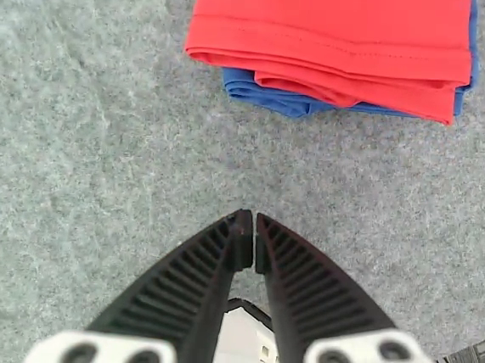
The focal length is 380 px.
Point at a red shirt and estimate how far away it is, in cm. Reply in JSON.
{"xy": [340, 7], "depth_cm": 18.5}
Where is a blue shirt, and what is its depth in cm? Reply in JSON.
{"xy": [280, 103], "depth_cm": 23.0}
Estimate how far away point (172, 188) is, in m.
0.24
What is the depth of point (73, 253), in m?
0.24
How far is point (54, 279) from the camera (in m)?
0.24
